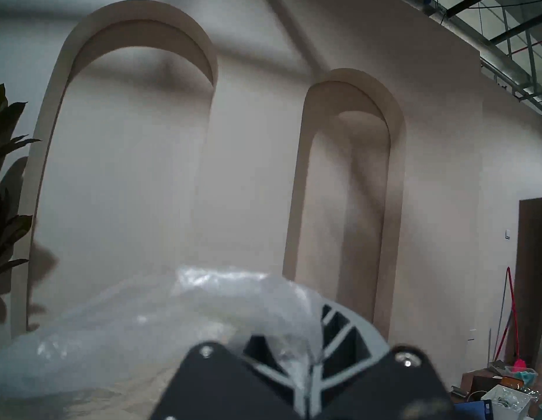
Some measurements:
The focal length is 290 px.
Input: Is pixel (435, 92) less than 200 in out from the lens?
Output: Yes
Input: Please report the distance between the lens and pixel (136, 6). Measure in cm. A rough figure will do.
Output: Roughly 142 cm from the viewpoint.
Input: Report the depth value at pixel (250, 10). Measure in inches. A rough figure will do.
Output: 61 in, roughly.
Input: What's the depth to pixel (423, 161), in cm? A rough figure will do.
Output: Roughly 187 cm.
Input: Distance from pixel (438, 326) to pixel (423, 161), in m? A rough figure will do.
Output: I'd say 1.19 m.
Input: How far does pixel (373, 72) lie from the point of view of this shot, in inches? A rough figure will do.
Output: I'd estimate 70 in.
